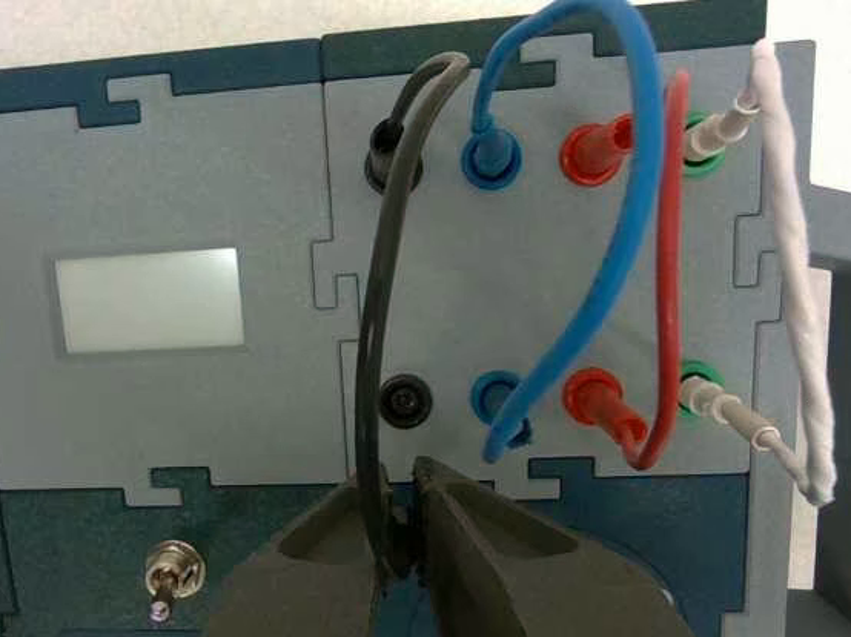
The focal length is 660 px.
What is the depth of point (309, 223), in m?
0.16
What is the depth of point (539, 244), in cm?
15.6
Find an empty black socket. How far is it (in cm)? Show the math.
Location: (404, 402)
Opposite edges: (406, 375), (406, 429)
Apparent size = 429 - 375 = 54 px
Real size ≈ 1.4 cm
Distance = focal length × real size / apparent size = 660 × 1.4 / 54 = 17.1 cm
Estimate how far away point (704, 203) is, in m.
0.15
